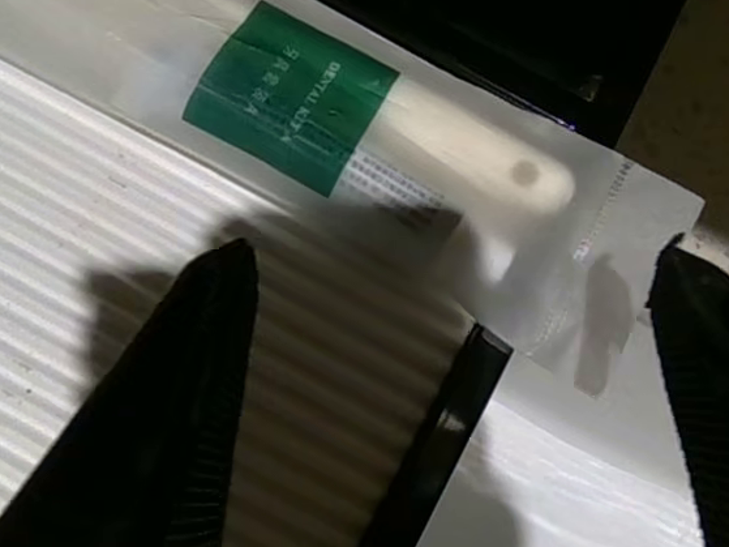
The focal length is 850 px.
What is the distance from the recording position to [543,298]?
0.153m

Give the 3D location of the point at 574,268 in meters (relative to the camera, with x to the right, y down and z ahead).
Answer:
(0.038, -0.001, 0.153)

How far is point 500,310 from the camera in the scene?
15.6cm

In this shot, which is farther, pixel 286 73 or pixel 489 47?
pixel 489 47

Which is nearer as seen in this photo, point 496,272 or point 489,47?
point 496,272

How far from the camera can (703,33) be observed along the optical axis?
246mm

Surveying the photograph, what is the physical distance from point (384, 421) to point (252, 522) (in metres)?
0.029

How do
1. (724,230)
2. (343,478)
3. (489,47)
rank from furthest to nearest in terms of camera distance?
(724,230)
(489,47)
(343,478)

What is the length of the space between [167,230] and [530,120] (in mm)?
71

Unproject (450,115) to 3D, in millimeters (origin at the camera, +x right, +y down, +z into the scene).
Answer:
(16, -29, 158)

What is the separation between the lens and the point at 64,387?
0.488ft

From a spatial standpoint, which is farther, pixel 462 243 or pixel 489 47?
pixel 489 47

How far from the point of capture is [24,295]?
15.3cm

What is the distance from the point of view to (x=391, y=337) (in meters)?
0.158

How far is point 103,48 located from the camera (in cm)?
16.2

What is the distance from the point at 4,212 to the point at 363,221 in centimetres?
6.6

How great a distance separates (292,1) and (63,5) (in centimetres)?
4.4

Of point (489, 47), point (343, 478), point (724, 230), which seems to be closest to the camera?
point (343, 478)

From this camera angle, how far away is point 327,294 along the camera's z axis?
0.158 metres

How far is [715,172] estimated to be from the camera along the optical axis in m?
0.237

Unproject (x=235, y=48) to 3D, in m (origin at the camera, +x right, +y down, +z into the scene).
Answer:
(-0.023, -0.041, 0.156)

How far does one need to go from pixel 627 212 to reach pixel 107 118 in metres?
0.100

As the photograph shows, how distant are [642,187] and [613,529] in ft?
0.734
